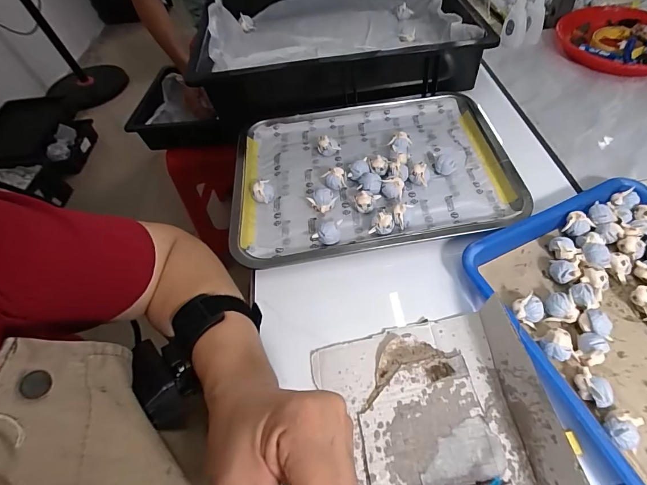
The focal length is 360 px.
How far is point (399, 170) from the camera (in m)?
0.467
